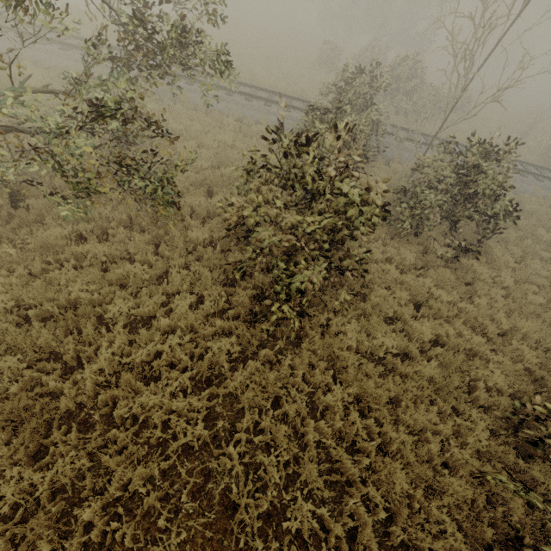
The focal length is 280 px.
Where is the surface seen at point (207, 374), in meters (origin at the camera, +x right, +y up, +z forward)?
(-1.25, -1.84, 5.10)

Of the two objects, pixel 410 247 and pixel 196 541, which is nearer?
pixel 196 541

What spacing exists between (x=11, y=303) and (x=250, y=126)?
451 inches

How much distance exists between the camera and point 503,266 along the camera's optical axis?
357 inches

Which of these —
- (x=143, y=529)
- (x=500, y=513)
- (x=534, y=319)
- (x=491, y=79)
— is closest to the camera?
(x=143, y=529)

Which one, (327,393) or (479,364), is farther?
(479,364)

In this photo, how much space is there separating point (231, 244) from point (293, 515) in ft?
17.7

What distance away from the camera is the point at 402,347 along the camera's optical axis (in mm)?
6199

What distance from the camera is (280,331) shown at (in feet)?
20.1

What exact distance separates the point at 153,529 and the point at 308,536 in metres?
2.20

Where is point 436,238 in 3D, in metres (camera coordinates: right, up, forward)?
(5.40, 1.25, 9.21)

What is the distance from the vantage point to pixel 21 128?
535 centimetres

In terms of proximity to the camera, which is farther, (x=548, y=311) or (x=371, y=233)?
(x=548, y=311)

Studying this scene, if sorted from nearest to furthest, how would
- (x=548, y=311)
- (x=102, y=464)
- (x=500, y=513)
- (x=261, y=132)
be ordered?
(x=102, y=464) → (x=500, y=513) → (x=548, y=311) → (x=261, y=132)

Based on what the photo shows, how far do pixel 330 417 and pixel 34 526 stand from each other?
170 inches

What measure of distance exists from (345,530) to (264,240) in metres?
4.58

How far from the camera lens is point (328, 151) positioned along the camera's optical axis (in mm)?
5180

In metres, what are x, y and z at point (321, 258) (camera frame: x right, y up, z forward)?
(0.83, 0.30, 4.96)

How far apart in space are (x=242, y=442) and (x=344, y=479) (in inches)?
71.5

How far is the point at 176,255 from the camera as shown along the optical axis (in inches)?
264

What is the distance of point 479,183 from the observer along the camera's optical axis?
7543 mm

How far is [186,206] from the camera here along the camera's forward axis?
8.02m
